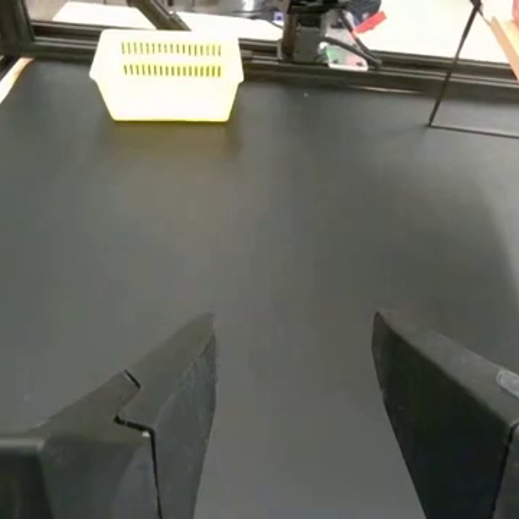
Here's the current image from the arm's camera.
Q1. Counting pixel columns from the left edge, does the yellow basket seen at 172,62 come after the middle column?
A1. no

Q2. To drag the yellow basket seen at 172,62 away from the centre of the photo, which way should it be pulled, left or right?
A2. left

